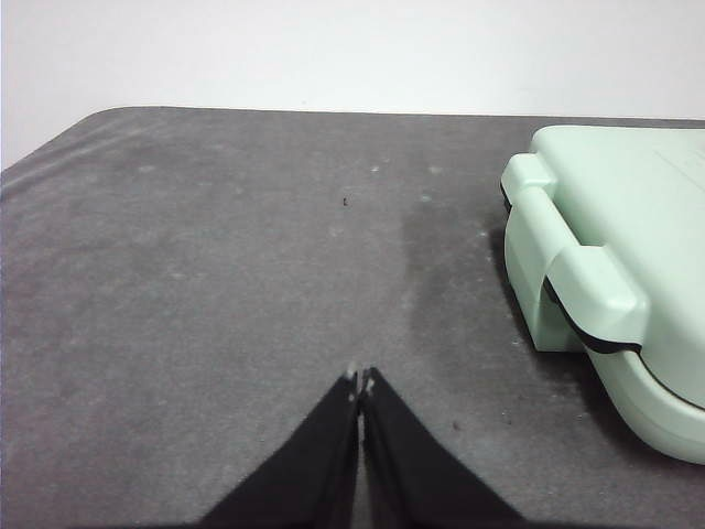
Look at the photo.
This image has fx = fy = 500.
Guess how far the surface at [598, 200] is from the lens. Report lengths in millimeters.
276 millimeters
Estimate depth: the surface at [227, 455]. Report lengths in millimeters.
239 millimeters
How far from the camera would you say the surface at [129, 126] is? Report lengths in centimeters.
62.8 centimeters
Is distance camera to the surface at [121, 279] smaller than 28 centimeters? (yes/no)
no
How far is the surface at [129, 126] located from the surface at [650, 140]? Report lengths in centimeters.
57.0 centimeters
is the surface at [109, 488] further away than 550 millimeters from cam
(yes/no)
no
